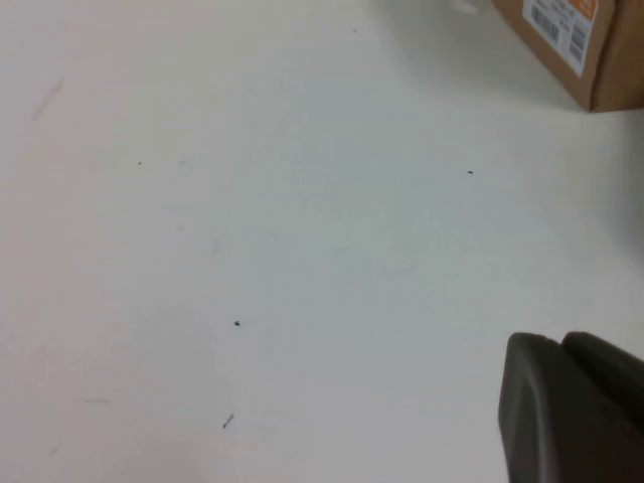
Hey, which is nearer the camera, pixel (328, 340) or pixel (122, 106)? I'd say pixel (328, 340).
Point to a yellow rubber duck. I'd need a view that shows the yellow rubber duck, and this one doesn't.
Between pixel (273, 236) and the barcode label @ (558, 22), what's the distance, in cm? They're about 20.9 centimetres apart.
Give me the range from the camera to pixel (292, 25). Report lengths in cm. The depth is 44.3 centimetres.
